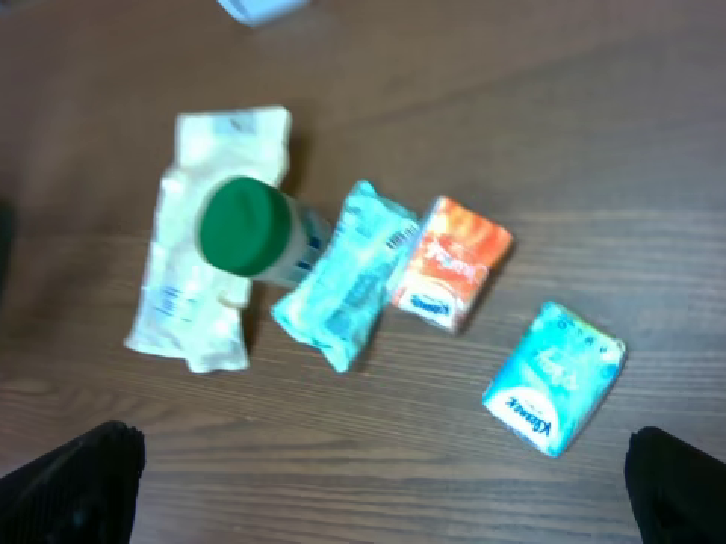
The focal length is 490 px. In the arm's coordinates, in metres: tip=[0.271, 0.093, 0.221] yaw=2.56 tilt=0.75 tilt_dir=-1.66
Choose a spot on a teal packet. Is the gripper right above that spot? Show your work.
Teal packet: at (546, 390)
Where the gripper would land: (542, 403)
Offset right in the image ≈ 0.003 m
Offset up in the image ≈ 0.007 m
Image right, in the arm's axes = (cos(yaw), sin(yaw)) = (cos(2.56), sin(2.56)) = (-0.836, 0.549)
Image up, in the arm's axes = (-sin(yaw), cos(yaw)) = (-0.549, -0.836)
Move = offset right × image right + offset up × image up = 0.003 × (-0.836, 0.549) + 0.007 × (-0.549, -0.836) = (-0.006, -0.004) m
Target = tip + move = (0.271, 0.093) + (-0.006, -0.004) = (0.265, 0.089) m
Distance to move = √((-0.006)² + (-0.004)²) = 0.007 m
Lined up (within 0.02 m)? 0.007 < 0.02, so yes
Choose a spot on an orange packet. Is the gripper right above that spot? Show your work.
Orange packet: at (463, 244)
Where the gripper would land: (542, 403)
Offset right in the image ≈ -0.040 m
Offset up in the image ≈ 0.094 m
Image right, in the arm's axes = (cos(yaw), sin(yaw)) = (cos(2.56), sin(2.56)) = (-0.836, 0.549)
Image up, in the arm's axes = (-sin(yaw), cos(yaw)) = (-0.549, -0.836)
Move = offset right × image right + offset up × image up = -0.040 × (-0.836, 0.549) + 0.094 × (-0.549, -0.836) = (-0.018, -0.101) m
Target = tip + move = (0.271, 0.093) + (-0.018, -0.101) = (0.253, -0.008) m
Distance to move = √((-0.018)² + (-0.101)²) = 0.103 m
Lined up (within 0.02 m)? 0.103 ≥ 0.02, so no
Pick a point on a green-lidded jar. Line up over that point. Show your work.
Green-lidded jar: at (262, 233)
Where the gripper would land: (542, 403)
Offset right in the image ≈ -0.160 m
Offset up in the image ≈ 0.104 m
Image right, in the arm's axes = (cos(yaw), sin(yaw)) = (cos(2.56), sin(2.56)) = (-0.836, 0.549)
Image up, in the arm's axes = (-sin(yaw), cos(yaw)) = (-0.549, -0.836)
Move = offset right × image right + offset up × image up = -0.160 × (-0.836, 0.549) + 0.104 × (-0.549, -0.836) = (0.077, -0.175) m
Target = tip + move = (0.271, 0.093) + (0.077, -0.175) = (0.348, -0.082) m
Distance to move = √(0.077² + (-0.175)²) = 0.191 m
Lined up already (within 0.02 m)? 0.191 ≥ 0.02, so no
